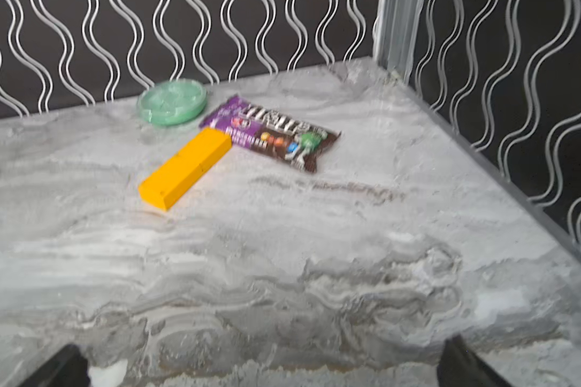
- Looking through the camera, which side of the green lid does the purple candy packet @ (274, 127) sit on, left or right?
= right
- Going to the green lid and then back again, does the gripper move rightward first, in the camera's view?
= no
- If a robot misplaced the purple candy packet @ (274, 127) onto the yellow block @ (186, 169)'s location, which direction in the image fixes it, right or left?
= right
